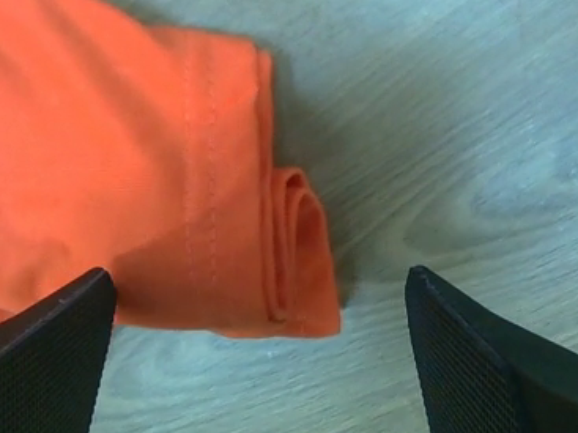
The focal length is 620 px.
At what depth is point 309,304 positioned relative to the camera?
0.538ft

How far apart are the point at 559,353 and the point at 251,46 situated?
10.7 centimetres

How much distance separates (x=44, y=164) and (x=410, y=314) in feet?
0.335

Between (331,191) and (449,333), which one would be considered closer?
(449,333)

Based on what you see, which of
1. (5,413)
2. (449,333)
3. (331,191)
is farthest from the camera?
(331,191)

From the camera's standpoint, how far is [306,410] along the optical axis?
194mm

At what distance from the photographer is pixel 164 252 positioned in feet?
0.508

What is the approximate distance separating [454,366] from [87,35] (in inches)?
4.72

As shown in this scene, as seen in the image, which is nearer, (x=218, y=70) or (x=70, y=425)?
(x=70, y=425)

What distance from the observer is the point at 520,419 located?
0.265 ft

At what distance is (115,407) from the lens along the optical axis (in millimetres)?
204

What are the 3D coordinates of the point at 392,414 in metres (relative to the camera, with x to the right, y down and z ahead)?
(0.032, 0.060, 0.190)

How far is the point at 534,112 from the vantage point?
0.161 metres

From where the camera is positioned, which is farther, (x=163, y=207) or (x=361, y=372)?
(x=361, y=372)

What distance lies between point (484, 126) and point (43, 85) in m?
0.117

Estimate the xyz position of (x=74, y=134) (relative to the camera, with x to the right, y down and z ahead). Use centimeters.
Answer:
(-5.6, -2.1, 16.0)

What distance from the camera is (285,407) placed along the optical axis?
0.638 feet

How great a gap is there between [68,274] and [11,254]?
0.018 meters

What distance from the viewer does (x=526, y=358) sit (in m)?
0.090

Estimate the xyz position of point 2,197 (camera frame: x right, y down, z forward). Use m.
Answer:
(-0.078, -0.005, 0.167)

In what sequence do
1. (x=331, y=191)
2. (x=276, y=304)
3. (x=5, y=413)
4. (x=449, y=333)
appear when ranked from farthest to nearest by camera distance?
(x=331, y=191) → (x=276, y=304) → (x=449, y=333) → (x=5, y=413)

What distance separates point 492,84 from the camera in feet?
0.528

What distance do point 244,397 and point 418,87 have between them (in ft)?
0.354
